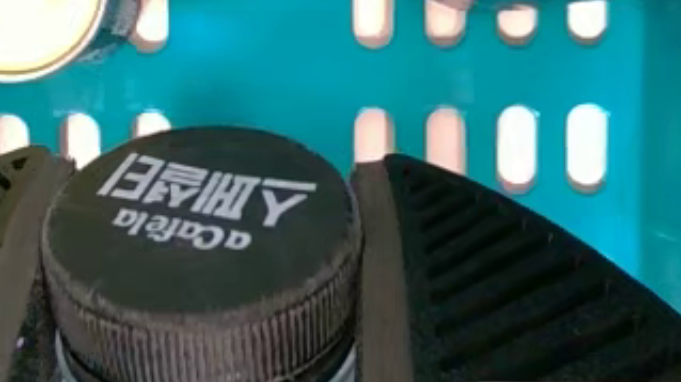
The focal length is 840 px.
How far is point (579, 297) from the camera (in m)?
0.090
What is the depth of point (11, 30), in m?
0.160
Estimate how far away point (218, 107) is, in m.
0.211
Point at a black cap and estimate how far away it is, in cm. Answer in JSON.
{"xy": [199, 250], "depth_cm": 10.0}
